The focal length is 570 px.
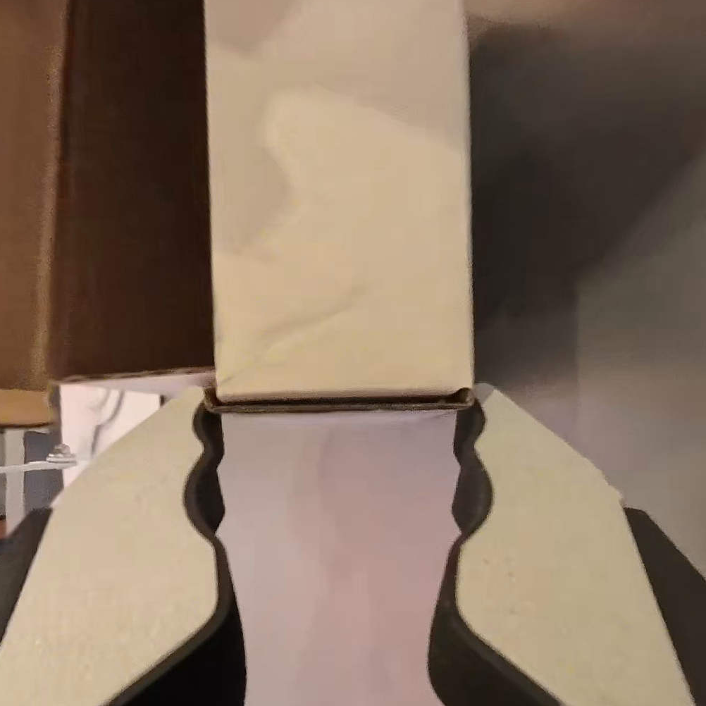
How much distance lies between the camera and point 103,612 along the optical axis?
0.221ft

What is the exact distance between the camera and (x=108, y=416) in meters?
0.39

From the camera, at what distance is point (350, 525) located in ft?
0.77

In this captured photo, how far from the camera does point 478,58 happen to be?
213 mm

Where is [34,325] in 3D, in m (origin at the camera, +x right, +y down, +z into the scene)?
(-0.064, -0.004, 0.115)

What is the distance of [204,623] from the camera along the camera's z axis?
2.61 inches

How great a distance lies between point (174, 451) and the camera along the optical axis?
10.0 centimetres

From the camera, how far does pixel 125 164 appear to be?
0.14 m

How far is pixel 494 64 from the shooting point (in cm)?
20.9

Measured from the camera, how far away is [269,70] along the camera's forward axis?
11.1cm
